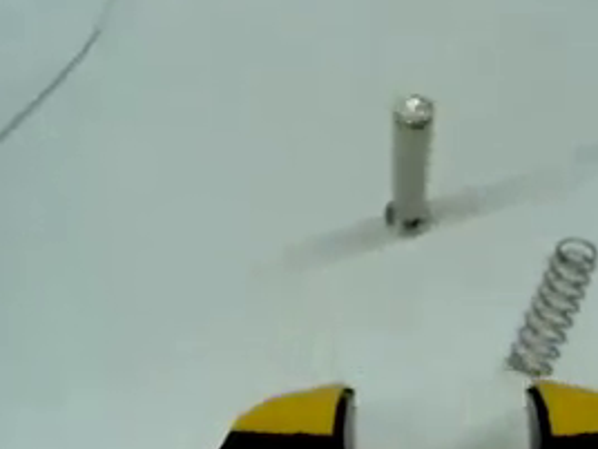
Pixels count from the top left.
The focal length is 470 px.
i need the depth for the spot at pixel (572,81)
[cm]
20 centimeters
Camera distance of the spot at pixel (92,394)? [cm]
16 centimeters
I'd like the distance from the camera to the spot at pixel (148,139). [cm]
22 centimeters
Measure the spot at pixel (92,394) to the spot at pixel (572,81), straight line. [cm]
26 centimeters
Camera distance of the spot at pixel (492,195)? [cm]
17 centimeters
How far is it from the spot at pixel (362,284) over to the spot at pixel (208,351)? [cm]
6 centimeters
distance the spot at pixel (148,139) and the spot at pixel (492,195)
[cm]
16 centimeters
